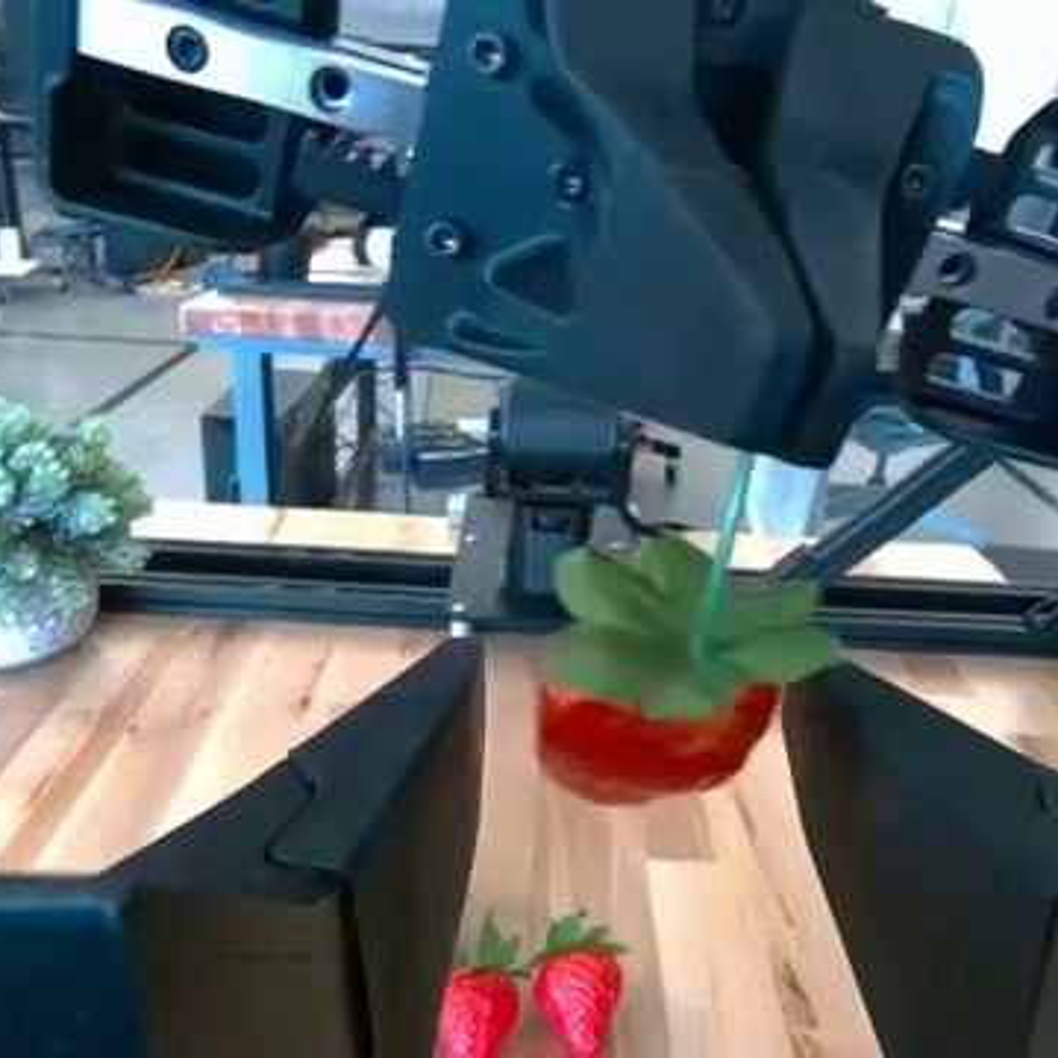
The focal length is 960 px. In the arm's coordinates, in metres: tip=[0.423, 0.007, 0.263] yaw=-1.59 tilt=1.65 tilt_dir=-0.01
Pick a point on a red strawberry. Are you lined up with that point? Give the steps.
Red strawberry: pixel (653, 733)
Going straight down, the gripper lands at: (640, 701)
Gap right in the picture ≈ 0.002 m
Gap up in the picture ≈ 0.000 m
Picture right, in the arm's axes = (cos(yaw), sin(yaw)) = (cos(-1.59), sin(-1.59)) = (-0.019, -1.000)
Picture up, in the arm's axes = (-sin(yaw), cos(yaw)) = (1.000, -0.019)
Move = gap right · picture right + gap up · picture up = 0.002 · (-0.019, -1.000) + 0.000 · (1.000, -0.019) = (0.000, -0.002) m
New position = tip + move = (0.423, 0.007) + (0.000, -0.002) = (0.423, 0.005) m
Distance to move = √(0.000² + (-0.002)²) = 0.002 m
Lined up (within 0.02 m)? 0.002 < 0.02, so yes
